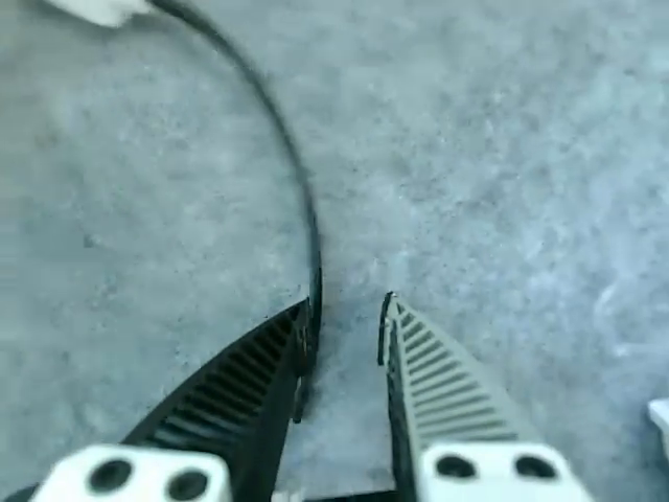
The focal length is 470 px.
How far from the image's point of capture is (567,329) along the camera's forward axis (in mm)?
118

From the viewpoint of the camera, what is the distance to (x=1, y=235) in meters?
0.15

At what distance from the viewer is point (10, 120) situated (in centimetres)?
14.5

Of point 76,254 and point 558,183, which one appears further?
point 76,254

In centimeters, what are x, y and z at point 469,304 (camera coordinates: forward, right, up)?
(12.2, 3.5, -1.4)

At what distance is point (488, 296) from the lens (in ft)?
0.40

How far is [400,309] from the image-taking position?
122 mm

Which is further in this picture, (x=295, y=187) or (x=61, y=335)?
(x=61, y=335)

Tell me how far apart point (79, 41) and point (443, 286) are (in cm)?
12.4

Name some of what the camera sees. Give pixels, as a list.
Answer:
- black cord [315, 246]

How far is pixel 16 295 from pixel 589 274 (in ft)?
0.56

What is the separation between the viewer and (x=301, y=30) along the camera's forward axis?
0.400 feet

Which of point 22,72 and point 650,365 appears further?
point 22,72

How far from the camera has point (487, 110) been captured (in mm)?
115

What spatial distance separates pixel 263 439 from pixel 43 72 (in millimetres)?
125

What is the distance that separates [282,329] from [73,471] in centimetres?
5.4

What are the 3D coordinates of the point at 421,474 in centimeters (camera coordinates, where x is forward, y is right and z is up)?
(7.3, 1.3, -3.4)

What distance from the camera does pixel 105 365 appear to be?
15.1 cm
